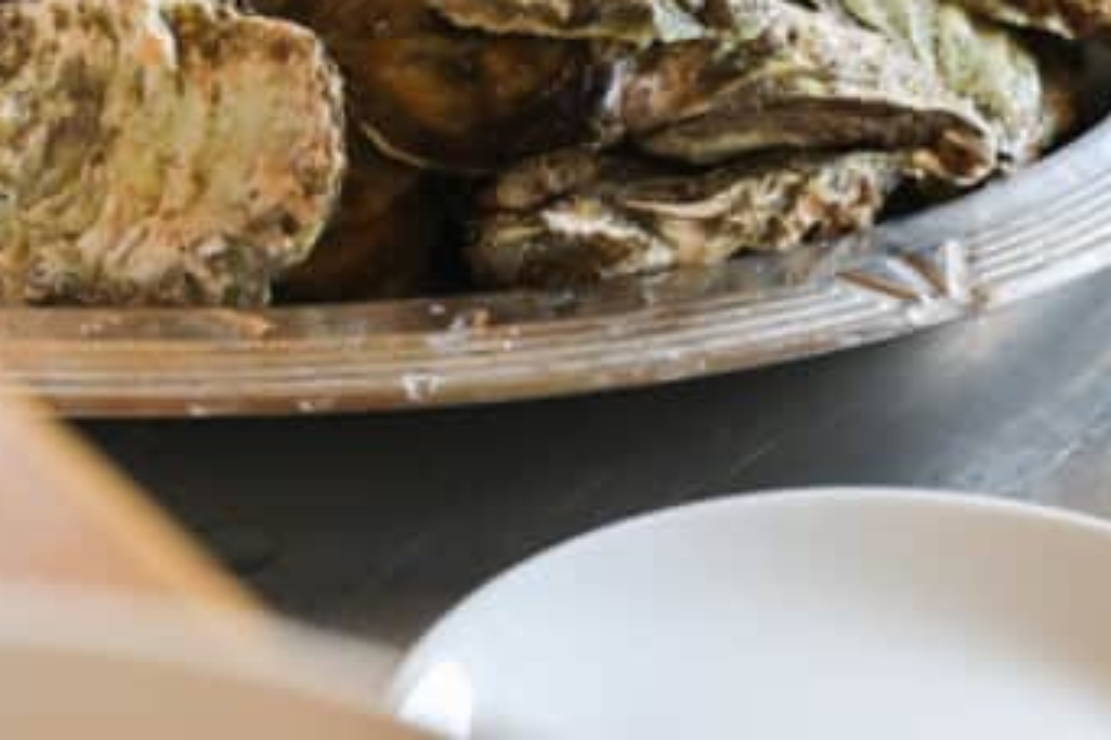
Looking through the camera, the metal platter is about 112.7 centimetres away.
The range from the camera to the oyster at <667, 212> is 113.8 centimetres.
Seen from the camera, the point at <1093, 391> lies at a depth of 116.7 centimetres.
The camera sees the point at <384, 173> at a depth of 115.8 centimetres.
The camera is separated from the point at <79, 329> by 108.3 centimetres.
